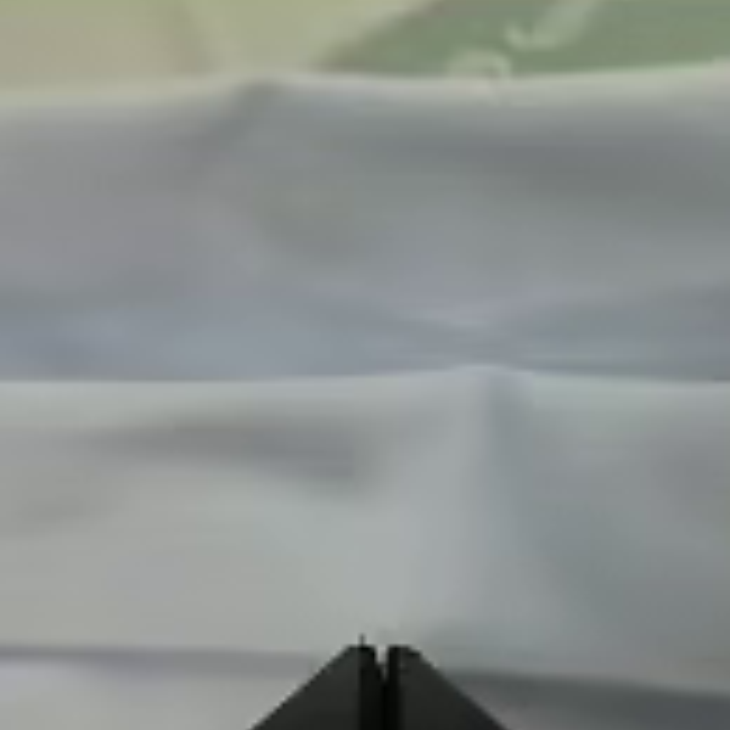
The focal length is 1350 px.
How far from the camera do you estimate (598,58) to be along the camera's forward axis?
0.921 feet

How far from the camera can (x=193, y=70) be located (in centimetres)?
24.0

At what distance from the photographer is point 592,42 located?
0.28m

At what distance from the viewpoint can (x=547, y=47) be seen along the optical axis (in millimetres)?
275

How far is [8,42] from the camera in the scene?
0.739 ft

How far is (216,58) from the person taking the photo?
0.24 meters

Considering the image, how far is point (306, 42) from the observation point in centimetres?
25.0
